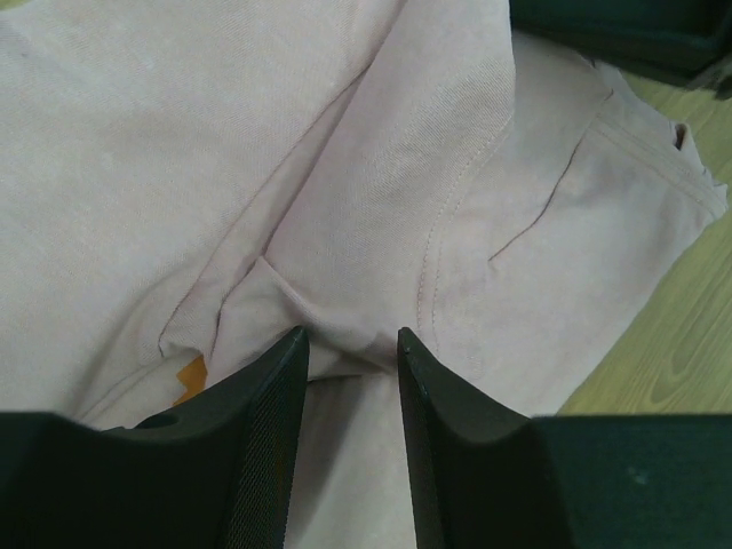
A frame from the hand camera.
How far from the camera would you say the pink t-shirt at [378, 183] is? Depth: 0.148 metres.
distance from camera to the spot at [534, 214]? I'd say 0.195 metres.
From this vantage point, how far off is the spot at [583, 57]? The camera is 0.199 metres from the spot at [583, 57].
